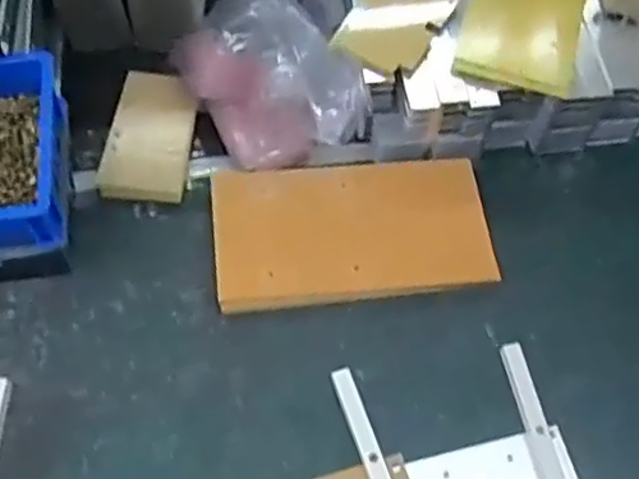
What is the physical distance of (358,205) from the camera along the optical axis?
64.2cm

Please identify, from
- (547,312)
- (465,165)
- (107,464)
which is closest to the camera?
(107,464)

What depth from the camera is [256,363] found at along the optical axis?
1.950 feet

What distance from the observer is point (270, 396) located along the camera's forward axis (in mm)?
583

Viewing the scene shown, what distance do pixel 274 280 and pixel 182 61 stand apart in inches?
8.81

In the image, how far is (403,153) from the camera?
67.9 cm

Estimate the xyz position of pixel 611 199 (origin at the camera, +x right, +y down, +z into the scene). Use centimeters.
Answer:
(26.4, -3.6, 68.0)

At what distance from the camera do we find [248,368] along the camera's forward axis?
0.59 metres

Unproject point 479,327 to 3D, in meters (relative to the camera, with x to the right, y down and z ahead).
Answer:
(0.129, 0.071, 0.609)

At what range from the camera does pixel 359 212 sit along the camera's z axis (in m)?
0.64

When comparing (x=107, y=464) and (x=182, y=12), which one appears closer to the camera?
(x=107, y=464)

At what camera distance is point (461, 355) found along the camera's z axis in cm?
60.1

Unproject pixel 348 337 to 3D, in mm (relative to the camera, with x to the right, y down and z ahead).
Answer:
(23, 78, 608)

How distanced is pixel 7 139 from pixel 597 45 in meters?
0.50

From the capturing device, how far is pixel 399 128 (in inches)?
25.74

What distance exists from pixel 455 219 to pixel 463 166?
62 millimetres

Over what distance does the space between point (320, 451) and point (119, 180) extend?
0.915 ft

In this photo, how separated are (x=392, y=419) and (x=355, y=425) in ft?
0.31

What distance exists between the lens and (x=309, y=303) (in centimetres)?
60.9

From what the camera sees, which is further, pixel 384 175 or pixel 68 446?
pixel 384 175

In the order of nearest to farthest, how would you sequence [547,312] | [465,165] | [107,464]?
[107,464], [547,312], [465,165]

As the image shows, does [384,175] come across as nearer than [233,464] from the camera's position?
No

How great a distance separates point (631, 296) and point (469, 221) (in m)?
0.14
